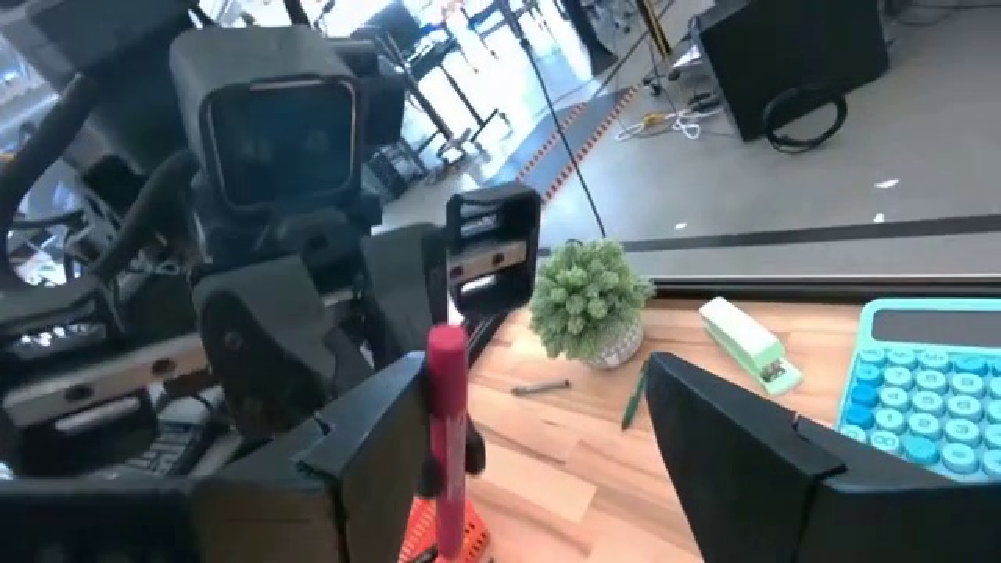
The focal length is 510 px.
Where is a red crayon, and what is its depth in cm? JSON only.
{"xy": [446, 337], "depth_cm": 10.0}
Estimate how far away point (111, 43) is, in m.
0.172
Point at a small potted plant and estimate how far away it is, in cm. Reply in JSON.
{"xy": [591, 294], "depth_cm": 54.1}
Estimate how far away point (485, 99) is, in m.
4.869
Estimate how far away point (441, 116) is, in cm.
481.3
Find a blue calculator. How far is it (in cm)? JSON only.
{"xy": [923, 390], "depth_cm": 37.1}
